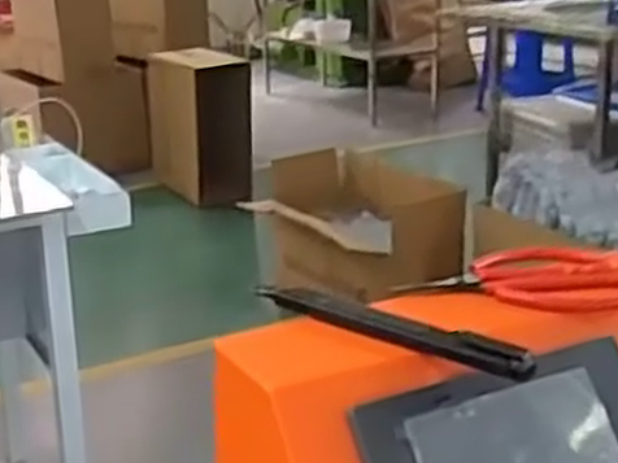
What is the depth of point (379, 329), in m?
0.429
